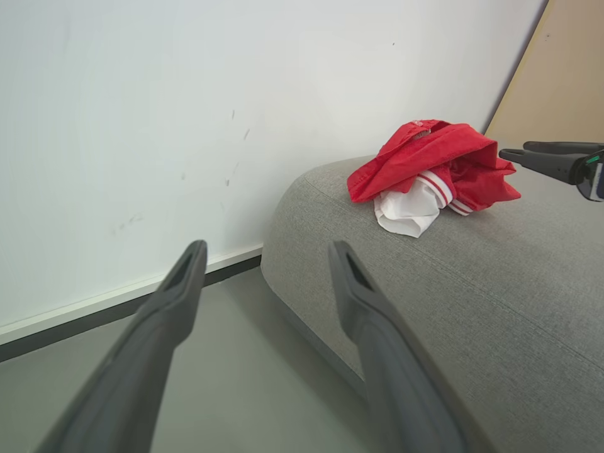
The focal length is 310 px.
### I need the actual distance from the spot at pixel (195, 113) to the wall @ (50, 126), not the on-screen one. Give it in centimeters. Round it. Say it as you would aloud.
twenty centimetres

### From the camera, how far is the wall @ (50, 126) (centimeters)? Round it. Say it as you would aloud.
thirty-three centimetres

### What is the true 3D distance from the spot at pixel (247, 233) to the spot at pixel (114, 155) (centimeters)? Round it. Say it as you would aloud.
thirty-three centimetres

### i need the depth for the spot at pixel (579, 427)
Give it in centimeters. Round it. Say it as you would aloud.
thirty centimetres

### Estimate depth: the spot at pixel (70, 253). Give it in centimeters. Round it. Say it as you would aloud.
forty-one centimetres

